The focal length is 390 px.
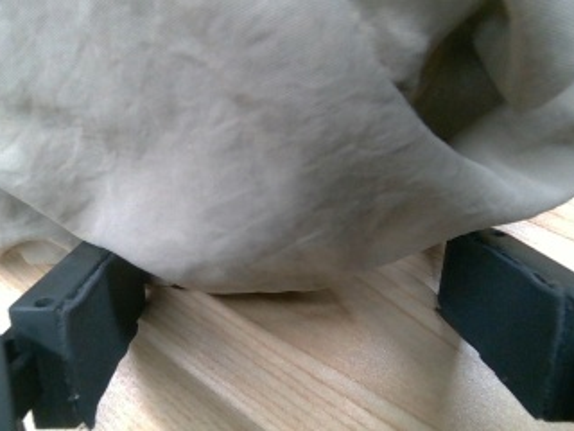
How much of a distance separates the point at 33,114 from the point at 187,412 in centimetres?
7.9

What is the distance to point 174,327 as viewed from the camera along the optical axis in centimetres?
10.8

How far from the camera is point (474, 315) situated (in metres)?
0.083

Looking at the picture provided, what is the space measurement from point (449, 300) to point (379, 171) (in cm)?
4.9

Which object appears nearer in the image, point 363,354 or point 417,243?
point 417,243

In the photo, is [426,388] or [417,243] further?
[426,388]

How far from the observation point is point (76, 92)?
56mm

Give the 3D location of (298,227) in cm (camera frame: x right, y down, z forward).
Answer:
(0.2, 0.2, 6.3)

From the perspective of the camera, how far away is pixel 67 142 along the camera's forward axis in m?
0.062

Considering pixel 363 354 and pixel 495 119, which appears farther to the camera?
pixel 363 354

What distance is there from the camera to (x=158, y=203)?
0.066 m

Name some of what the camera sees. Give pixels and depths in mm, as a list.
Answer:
- cloth [221,135]: 57 mm

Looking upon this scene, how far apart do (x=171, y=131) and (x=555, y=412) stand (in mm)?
78

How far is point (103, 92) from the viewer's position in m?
0.056

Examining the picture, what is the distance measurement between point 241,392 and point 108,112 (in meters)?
0.078

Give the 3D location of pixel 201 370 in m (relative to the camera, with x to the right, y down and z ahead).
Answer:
(-0.023, 0.042, 0.104)

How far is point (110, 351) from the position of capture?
74 millimetres

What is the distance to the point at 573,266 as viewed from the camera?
118 mm
